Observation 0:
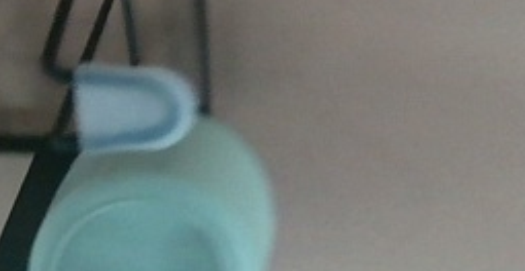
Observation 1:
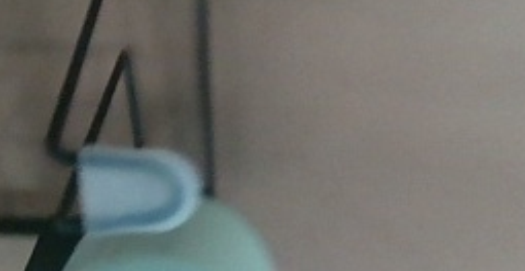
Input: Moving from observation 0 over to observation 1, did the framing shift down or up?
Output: up
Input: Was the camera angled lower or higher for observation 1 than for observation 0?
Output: higher
